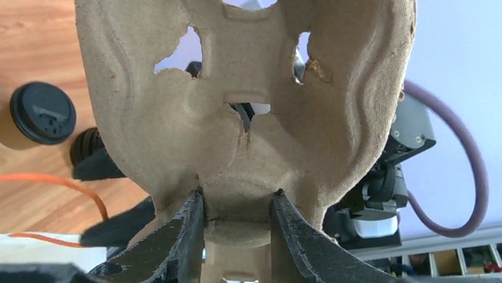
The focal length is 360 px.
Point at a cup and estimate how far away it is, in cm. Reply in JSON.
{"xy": [34, 123], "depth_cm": 46.5}
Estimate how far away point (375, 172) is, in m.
0.307
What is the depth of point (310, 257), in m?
0.083
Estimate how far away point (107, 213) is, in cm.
64.1
